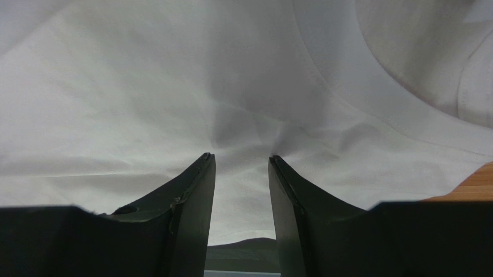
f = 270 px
1. how far is the hand from the cloth at column 136, row 86 at the finger tips
(a) 67 millimeters
(b) 37 millimeters
a
2. The gripper needs to line up with the collar at column 377, row 105; what side-to-side move does that take?
(a) 67 millimeters right
(b) 67 millimeters left
a
3. In gripper-forward terms, how far away is the collar at column 377, row 105 from the tips?
9 millimeters
